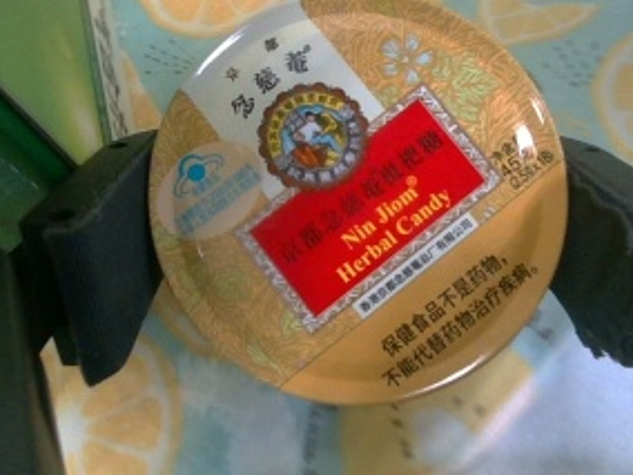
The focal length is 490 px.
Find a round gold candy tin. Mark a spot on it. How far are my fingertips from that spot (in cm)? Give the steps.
Where the fingertips would meet: pixel (335, 186), depth: about 10.8 cm
Round gold candy tin: pixel (357, 175), depth: about 8.4 cm
Ahead = object depth - fingertip depth = 8.4 - 10.8 = -2.4 cm
Right of the fingertips: about 0.3 cm
Down from the fingertips: about -0.1 cm
Straight-line distance = sqrt(ahead^2 + right^2 + down^2) = sqrt((-2.4)^2 + 0.3^2 + (-0.1)^2) = 2.4 cm
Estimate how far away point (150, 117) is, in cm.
14.3
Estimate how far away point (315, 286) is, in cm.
8.3
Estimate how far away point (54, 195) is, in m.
0.076
